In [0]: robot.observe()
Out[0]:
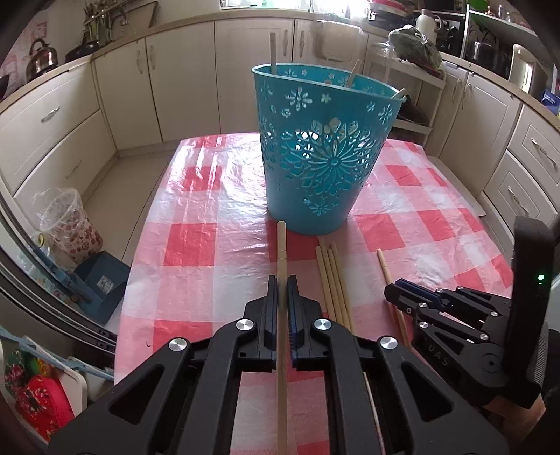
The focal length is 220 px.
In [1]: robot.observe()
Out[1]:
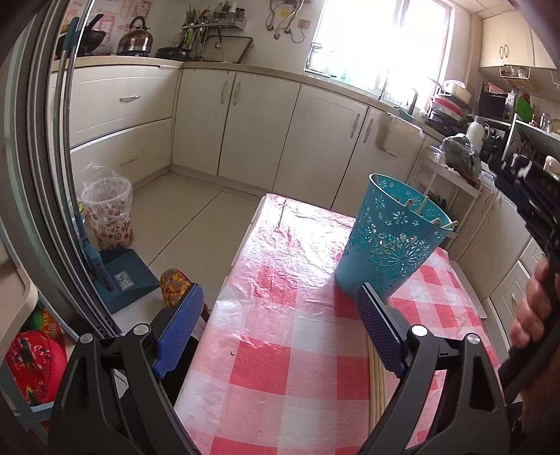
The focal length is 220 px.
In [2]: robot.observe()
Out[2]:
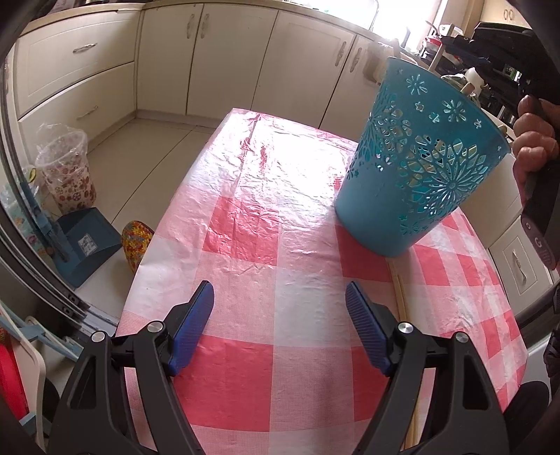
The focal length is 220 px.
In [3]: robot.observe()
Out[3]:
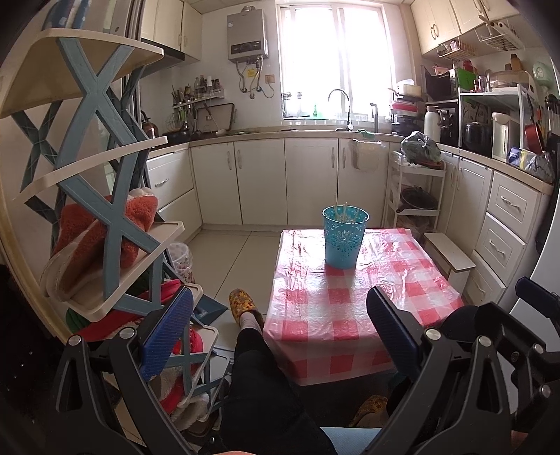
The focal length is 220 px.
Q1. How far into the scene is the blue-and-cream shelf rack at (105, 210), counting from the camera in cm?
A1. ~20.0 centimetres

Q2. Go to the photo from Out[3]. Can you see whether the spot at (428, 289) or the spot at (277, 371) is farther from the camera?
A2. The spot at (428, 289)

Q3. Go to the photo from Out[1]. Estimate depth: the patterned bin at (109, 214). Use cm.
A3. ~60.0 centimetres

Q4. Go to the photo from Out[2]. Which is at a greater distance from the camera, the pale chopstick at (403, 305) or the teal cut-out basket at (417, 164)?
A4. The pale chopstick

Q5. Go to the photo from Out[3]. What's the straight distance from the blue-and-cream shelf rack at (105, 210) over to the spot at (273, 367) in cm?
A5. ~44.7 centimetres

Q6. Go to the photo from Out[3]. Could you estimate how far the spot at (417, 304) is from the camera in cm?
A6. ~44.4 centimetres

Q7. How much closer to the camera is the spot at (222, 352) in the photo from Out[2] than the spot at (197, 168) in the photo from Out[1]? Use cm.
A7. 121.7 centimetres

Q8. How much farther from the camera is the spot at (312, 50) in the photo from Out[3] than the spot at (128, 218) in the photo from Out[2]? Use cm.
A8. 91.5 centimetres

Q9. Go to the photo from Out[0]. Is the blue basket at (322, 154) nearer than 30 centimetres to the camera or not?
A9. Yes

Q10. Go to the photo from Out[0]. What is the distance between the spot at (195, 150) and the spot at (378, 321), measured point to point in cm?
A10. ~35.9 centimetres

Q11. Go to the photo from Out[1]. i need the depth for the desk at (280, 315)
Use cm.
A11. ~24.2 centimetres

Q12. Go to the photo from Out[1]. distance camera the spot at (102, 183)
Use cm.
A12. ~66.0 centimetres

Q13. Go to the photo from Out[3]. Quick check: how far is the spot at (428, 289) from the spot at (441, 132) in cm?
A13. ~141.6 centimetres

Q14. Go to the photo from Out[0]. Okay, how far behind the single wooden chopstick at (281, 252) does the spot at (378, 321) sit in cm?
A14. ~2.8 centimetres

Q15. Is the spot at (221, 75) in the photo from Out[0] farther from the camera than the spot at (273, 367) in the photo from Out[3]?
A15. Yes

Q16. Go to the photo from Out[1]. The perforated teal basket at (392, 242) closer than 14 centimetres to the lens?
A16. No

